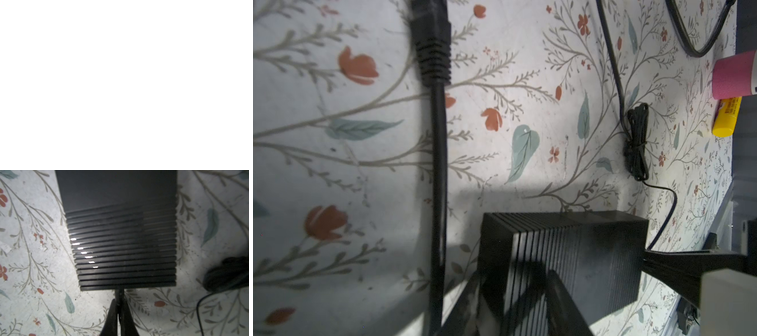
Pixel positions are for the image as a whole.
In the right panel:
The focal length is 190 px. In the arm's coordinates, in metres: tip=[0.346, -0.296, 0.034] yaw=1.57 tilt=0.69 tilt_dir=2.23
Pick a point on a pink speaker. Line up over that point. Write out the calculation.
Pink speaker: pixel (739, 74)
Spot straight below the gripper: (511, 283)
Offset right in the picture ≈ 0.401 m
Offset up in the picture ≈ 0.174 m
Picture right, in the arm's axes = (cos(yaw), sin(yaw)) = (cos(1.57), sin(1.57)) = (0.001, 1.000)
Picture up, in the arm's axes = (-sin(yaw), cos(yaw)) = (-1.000, 0.001)
Move = offset right × picture right + offset up × picture up = 0.401 × (0.001, 1.000) + 0.174 × (-1.000, 0.001) = (-0.174, 0.401) m
New position = tip + move = (0.346, -0.296) + (-0.174, 0.401) = (0.172, 0.105) m
Distance to move = √((-0.174)² + 0.401²) = 0.437 m
Lined up already (within 0.02 m)? 0.437 ≥ 0.02, so no
